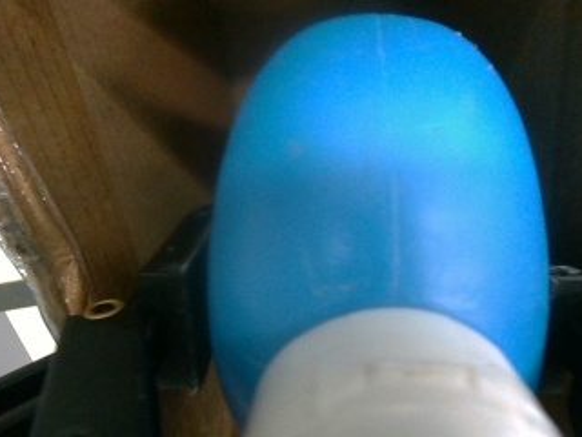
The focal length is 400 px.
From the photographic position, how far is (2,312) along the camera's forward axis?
0.312 metres

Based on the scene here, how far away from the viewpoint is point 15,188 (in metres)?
0.055

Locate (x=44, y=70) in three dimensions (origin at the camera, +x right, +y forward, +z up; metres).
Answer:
(-0.041, 0.068, 0.025)

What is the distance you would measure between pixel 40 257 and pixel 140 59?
5.8cm

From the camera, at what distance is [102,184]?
0.073m

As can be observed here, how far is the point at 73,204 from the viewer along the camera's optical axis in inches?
2.56

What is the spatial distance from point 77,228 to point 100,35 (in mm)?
41

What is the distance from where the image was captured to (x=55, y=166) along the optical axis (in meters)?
0.062

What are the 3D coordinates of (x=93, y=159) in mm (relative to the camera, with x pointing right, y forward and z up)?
(-35, 71, 11)

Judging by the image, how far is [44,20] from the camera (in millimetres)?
69

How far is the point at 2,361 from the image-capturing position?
1.081 feet

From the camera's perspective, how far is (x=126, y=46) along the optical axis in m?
0.090

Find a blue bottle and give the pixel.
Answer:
(379,203)
